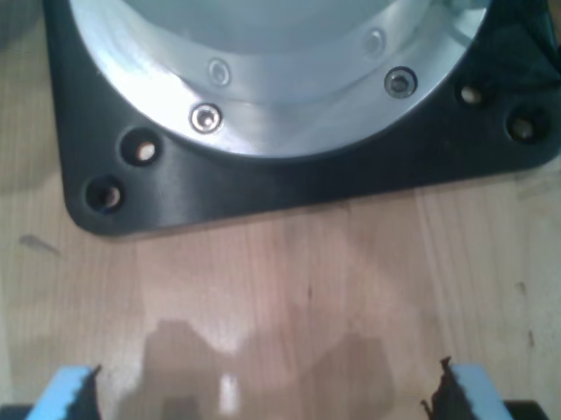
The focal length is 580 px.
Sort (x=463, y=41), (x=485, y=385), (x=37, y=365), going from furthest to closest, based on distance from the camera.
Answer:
(x=37, y=365) → (x=463, y=41) → (x=485, y=385)

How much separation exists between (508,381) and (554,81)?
8.4 cm

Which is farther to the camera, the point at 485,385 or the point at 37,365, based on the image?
the point at 37,365

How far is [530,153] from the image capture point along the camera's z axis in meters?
0.16

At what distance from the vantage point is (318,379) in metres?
0.17

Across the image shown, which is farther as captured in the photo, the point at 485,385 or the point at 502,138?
the point at 502,138

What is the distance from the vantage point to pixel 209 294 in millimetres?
172

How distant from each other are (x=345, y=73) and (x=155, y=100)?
2.42 inches

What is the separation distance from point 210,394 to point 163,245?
0.05m

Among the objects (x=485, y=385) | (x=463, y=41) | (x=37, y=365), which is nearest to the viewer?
(x=485, y=385)

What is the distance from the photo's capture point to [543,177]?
0.17 m

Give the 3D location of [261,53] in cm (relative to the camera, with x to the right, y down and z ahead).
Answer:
(-0.3, -2.8, 10.6)

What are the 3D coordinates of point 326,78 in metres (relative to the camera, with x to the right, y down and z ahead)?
(0.009, -0.027, 0.120)

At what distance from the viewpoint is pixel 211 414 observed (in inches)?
6.62

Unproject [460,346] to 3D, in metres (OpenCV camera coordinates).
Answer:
(0.051, 0.038, 0.164)

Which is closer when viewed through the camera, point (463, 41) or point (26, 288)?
point (463, 41)

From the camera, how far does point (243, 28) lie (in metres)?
0.10

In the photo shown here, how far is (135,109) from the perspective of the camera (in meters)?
0.16

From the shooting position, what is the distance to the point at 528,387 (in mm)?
161

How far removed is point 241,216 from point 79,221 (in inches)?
1.88

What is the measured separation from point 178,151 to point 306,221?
0.139 feet

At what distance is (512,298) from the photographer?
0.16m

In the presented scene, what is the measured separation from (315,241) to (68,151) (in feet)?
0.26
